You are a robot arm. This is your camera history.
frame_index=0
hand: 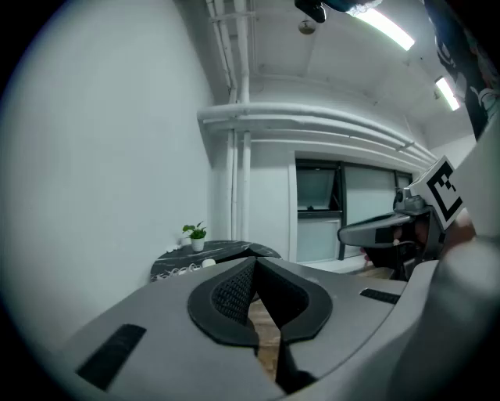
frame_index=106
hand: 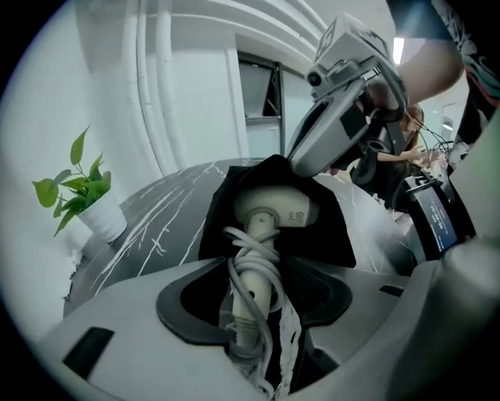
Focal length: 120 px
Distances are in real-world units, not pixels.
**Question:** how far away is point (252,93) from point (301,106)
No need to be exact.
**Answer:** The distance is about 0.9 m.

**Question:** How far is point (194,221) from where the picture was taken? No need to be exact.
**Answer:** Depth: 0.2 m.

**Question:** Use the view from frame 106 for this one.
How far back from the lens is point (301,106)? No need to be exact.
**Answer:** The camera is 1.7 m from point (301,106).

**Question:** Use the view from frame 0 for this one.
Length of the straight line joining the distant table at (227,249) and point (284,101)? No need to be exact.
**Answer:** I get 1.9 m.

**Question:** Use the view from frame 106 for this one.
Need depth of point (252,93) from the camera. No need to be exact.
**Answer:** About 1.3 m.

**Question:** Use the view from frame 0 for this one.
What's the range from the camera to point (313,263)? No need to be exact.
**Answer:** About 1.6 m.

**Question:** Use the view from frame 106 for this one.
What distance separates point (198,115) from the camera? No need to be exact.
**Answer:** Somewhere near 0.7 m.

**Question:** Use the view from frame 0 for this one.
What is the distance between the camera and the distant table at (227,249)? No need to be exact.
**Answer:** It's about 0.9 m away.

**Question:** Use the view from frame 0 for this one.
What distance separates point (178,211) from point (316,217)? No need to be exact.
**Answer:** roughly 1.7 m

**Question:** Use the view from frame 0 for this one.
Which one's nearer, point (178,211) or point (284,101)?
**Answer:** I'd say point (178,211).

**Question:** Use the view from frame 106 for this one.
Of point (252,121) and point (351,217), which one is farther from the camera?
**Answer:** That's point (252,121).

